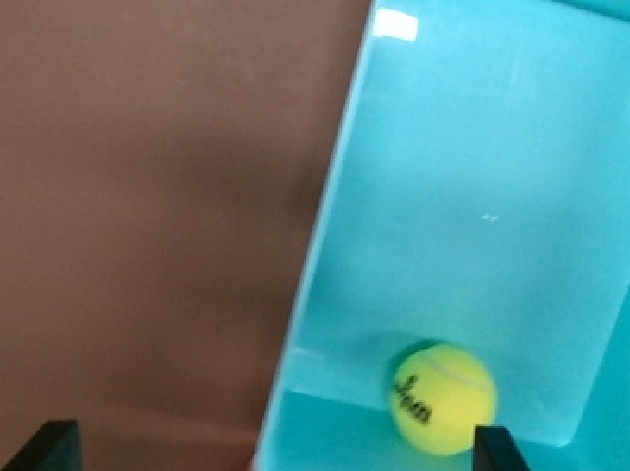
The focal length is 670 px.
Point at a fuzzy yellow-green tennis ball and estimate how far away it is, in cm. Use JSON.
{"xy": [444, 390], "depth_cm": 40.8}
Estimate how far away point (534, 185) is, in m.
0.444
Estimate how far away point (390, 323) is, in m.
0.458
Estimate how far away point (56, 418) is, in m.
0.456
